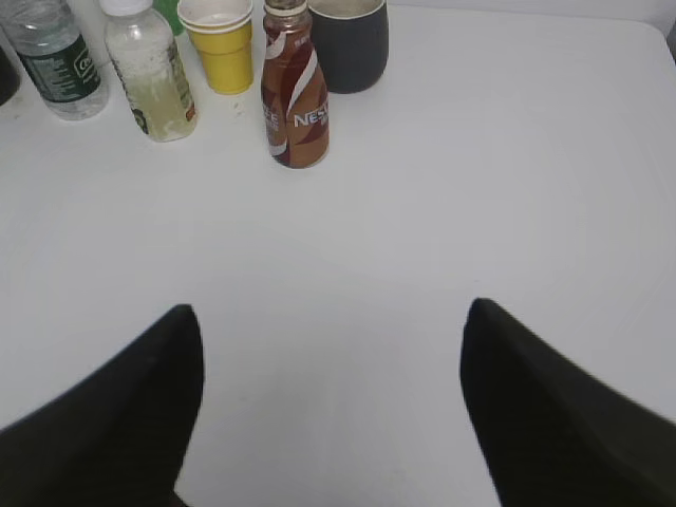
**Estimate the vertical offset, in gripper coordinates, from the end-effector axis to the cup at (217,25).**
up: 5.0 cm

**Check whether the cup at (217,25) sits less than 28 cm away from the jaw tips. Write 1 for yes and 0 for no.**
0

